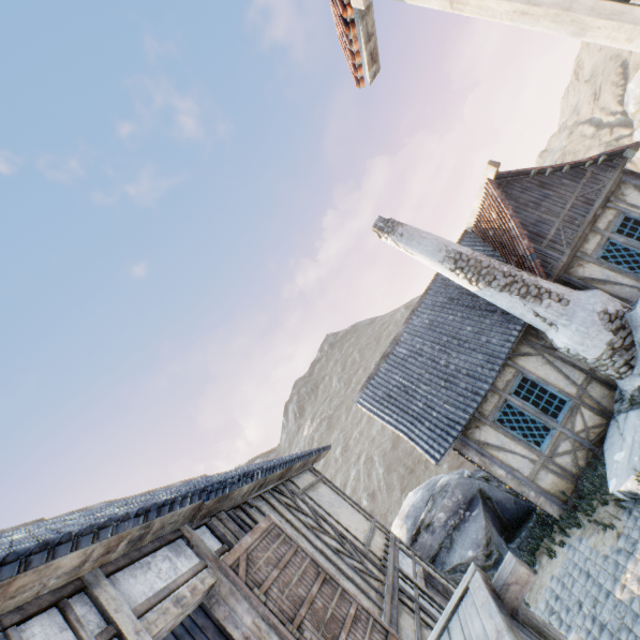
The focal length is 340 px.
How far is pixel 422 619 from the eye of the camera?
20.3 feet

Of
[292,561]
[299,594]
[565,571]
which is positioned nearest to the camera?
[299,594]

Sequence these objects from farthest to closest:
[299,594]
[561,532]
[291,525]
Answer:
[561,532]
[291,525]
[299,594]

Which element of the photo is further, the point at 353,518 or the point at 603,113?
the point at 603,113

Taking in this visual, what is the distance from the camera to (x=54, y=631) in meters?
2.53

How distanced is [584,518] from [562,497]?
86 centimetres

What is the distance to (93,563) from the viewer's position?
9.47ft

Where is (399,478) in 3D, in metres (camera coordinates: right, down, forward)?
(9.31, 18.63, 40.86)

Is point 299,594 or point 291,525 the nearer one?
point 299,594

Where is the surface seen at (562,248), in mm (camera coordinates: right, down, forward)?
(6571, -1959, 9329)

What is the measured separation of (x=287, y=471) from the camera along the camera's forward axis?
746 centimetres

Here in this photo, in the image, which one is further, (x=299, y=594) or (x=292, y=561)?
(x=292, y=561)

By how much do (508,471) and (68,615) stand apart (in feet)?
30.7

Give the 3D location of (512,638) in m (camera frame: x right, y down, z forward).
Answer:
(1.34, 2.20, 2.44)

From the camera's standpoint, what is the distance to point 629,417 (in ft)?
25.3

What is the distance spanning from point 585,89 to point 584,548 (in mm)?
70784

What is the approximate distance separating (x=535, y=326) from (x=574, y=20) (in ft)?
25.0

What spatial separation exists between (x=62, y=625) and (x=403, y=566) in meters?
7.29

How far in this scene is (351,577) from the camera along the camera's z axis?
5.88 m

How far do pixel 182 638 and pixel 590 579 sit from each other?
736 centimetres

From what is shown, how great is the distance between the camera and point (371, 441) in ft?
185

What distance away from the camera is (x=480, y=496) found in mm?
10493

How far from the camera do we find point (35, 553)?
227 centimetres
